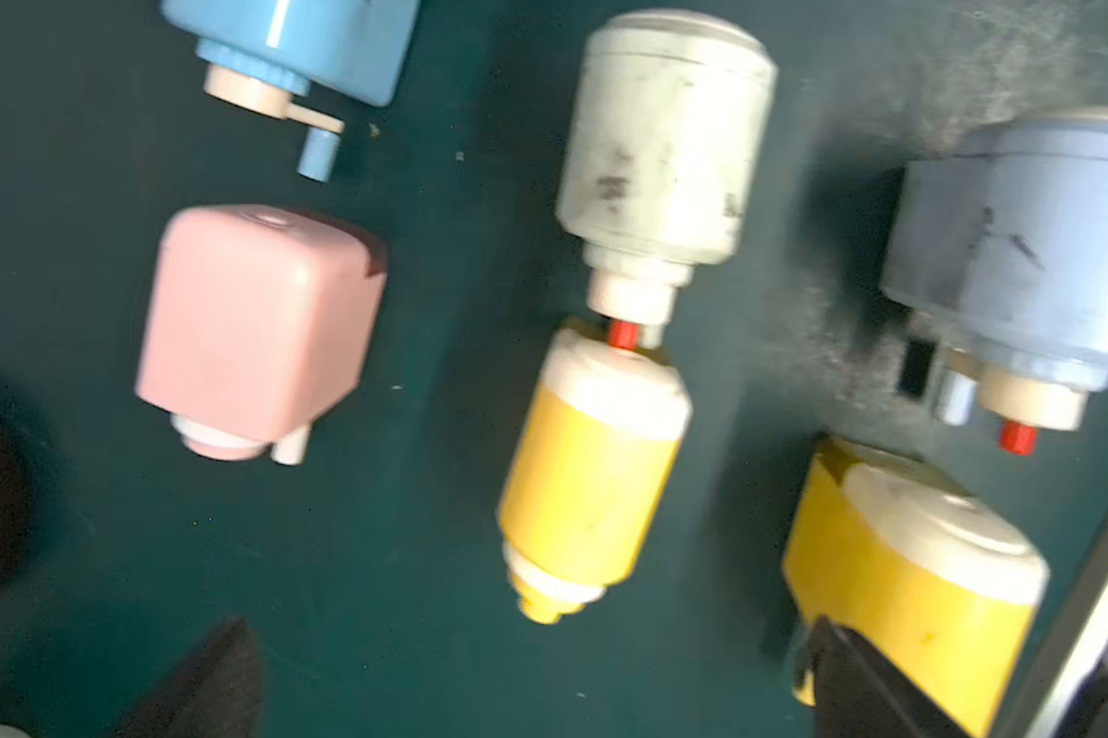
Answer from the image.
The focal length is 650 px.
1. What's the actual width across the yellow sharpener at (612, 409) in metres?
roughly 0.045 meters
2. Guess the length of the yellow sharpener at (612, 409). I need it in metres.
roughly 0.090 meters
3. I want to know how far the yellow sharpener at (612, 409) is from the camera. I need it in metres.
roughly 0.190 meters
